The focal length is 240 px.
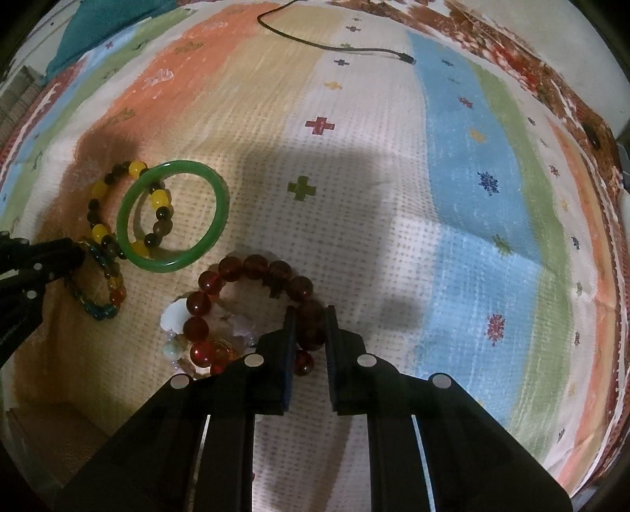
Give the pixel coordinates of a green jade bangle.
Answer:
(173, 212)

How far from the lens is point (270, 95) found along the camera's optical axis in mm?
159

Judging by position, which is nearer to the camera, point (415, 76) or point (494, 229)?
point (494, 229)

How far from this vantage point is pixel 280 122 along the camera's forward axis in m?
0.15

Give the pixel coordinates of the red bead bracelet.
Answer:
(252, 268)

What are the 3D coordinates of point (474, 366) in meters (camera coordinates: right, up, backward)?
(0.100, -0.068, -0.116)

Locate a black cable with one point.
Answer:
(333, 48)

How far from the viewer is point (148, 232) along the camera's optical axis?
123 mm

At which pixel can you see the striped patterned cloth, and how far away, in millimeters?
[452,196], 145 millimeters

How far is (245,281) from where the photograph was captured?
12.3 centimetres

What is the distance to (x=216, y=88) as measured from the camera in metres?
0.16

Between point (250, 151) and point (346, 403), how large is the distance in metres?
0.15

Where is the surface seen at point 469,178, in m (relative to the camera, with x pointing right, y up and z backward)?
(0.121, 0.062, -0.153)

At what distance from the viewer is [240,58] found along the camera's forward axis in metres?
0.17

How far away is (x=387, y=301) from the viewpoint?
0.401ft

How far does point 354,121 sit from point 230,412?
0.601 ft

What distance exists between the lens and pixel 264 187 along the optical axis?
13.5cm

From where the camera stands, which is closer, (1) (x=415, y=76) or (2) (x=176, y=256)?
(2) (x=176, y=256)

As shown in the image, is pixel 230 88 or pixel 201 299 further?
pixel 230 88

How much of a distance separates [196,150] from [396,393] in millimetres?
173
